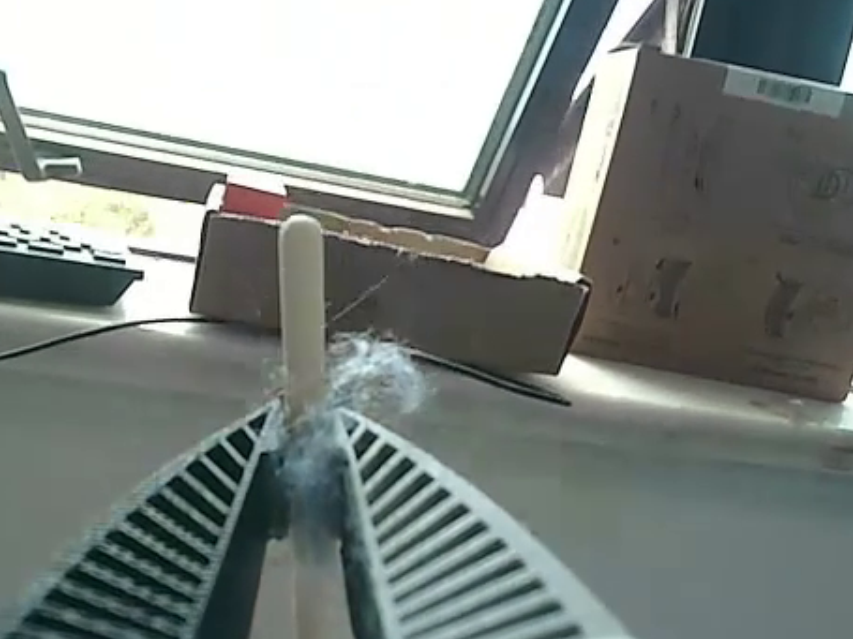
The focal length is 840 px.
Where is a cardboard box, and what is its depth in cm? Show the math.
Location: (743, 199)
Opposite edges: (703, 376), (766, 75)
Apparent size = sqrt((766 - 703)**2 + (376 - 75)**2) = 308 px
Physical size ~ 17.0 cm
Depth = focal length * physical size / apparent size = 840 * 17.0 / 308 = 46.4 cm
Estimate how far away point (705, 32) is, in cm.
56.3
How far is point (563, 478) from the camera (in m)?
0.45
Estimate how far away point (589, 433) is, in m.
0.43
